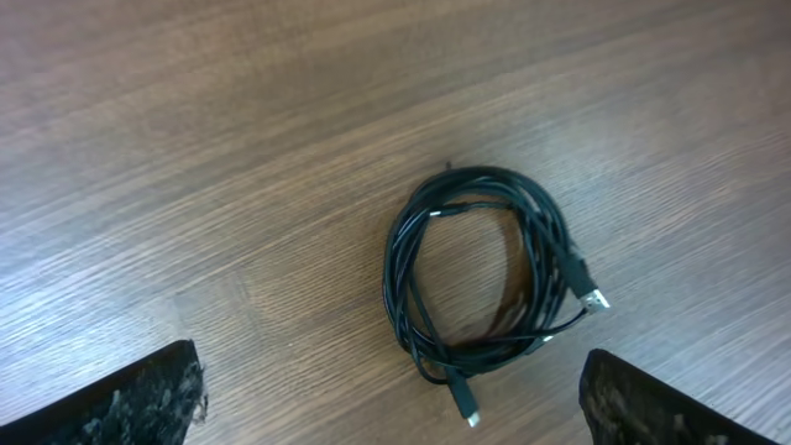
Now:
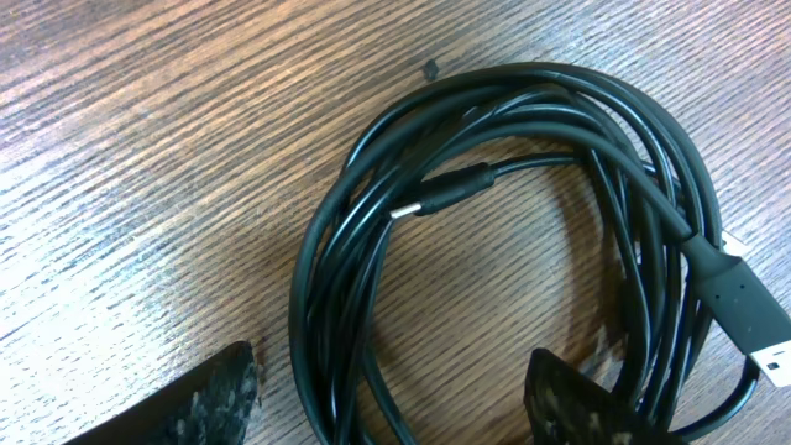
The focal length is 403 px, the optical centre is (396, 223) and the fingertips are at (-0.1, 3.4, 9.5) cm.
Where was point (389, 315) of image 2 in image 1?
[422, 263]
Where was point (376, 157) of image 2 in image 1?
[423, 196]
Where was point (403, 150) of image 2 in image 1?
[434, 193]
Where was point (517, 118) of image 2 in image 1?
[481, 185]
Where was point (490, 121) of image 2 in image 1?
[470, 185]
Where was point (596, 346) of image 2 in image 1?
[518, 301]
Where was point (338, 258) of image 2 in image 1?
[406, 232]
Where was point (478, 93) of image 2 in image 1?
[466, 175]
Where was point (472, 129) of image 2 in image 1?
[462, 187]
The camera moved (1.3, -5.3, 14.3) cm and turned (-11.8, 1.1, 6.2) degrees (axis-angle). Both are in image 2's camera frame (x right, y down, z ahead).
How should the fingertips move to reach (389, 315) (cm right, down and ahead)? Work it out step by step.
In image 1: (422, 263)
Lens distortion: small
Without the rotation = (422, 263) rotated by (11.8, -1.1, -6.2) degrees = (414, 177)
Parallax in y = 177 - 315 = -138 px
Pixels from centre = 177 - 223 = -46 px
Depth = (focal length * move down - pixels from centre * move ahead) / parallax = (403 * (-5.3) - (-46) * 14.3) / (-138) = (-2135.9 - (-657.8)) / (-138) = -1478.1 / (-138) = 10.7 cm
Right of the camera = (x - centre x) * depth / focal length = (389 - 396) * 10.7 / 403 = -0.2 cm
Down from the camera = (y - centre y) * depth / focal length = (315 - 223) * 10.7 / 403 = 2.4 cm
Offset = (right, down, depth) - fingertips = (-0.2, 2.4, 10.7) - (-0.1, 3.4, 9.5) = (-0.1, -1.0, 1.2) cm
Would the fingertips close on that exact spot? maybe
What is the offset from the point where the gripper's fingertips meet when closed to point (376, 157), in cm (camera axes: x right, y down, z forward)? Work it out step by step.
In image 1: (423, 196)
Lens distortion: small
Without the rotation = (423, 196) rotated by (11.8, -1.1, -6.2) degrees = (408, 108)
Parallax in y = 108 - 157 = -49 px
Pixels from centre = 108 - 223 = -115 px
Depth = (focal length * move down - pixels from centre * move ahead) / parallax = (403 * (-5.3) - (-115) * 14.3) / (-49) = (-2135.9 - (-1644.5)) / (-49) = -491.4 / (-49) = 10.0 cm
Right of the camera = (x - centre x) * depth / focal length = (376 - 396) * 10.0 / 403 = -0.5 cm
Down from the camera = (y - centre y) * depth / focal length = (157 - 223) * 10.0 / 403 = -1.6 cm
Offset = (right, down, depth) - fingertips = (-0.5, -1.6, 10.0) - (-0.1, 3.4, 9.5) = (-0.4, -5.0, 0.5) cm
Would the fingertips close on that exact spot? no
